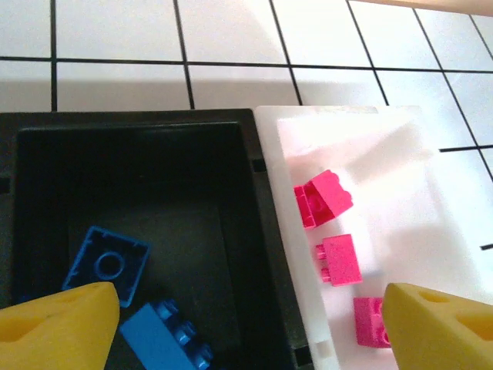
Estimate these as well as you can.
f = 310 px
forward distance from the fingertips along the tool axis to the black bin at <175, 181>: 12.6 centimetres.
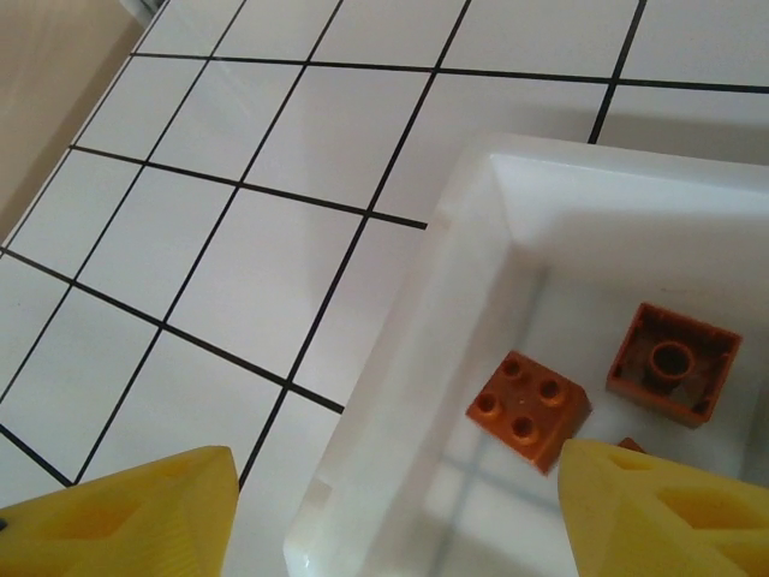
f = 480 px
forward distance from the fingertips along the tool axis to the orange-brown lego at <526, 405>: 6.7 centimetres.
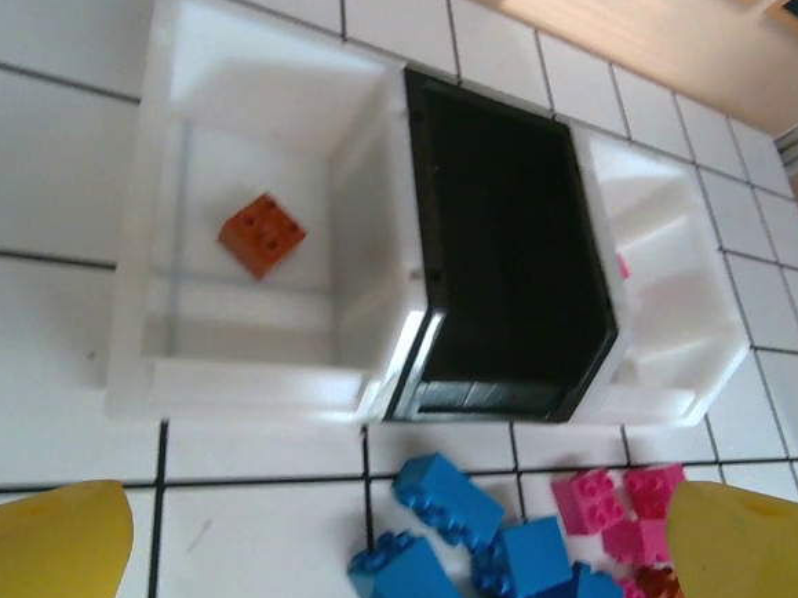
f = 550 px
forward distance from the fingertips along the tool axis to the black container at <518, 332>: 23.7 centimetres.
